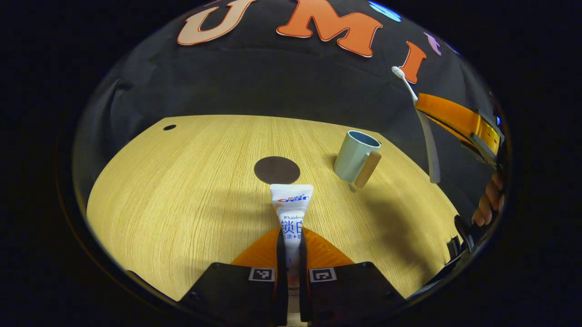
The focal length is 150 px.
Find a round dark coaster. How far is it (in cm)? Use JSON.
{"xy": [277, 170], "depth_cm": 32.7}
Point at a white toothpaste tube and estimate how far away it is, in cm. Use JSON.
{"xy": [292, 210], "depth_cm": 14.5}
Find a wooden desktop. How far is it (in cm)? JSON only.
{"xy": [182, 190], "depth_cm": 22.3}
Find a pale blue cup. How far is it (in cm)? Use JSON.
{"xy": [356, 155], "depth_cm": 29.5}
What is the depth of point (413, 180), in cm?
39.8
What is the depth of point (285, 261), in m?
0.084
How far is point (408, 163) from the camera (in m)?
0.507
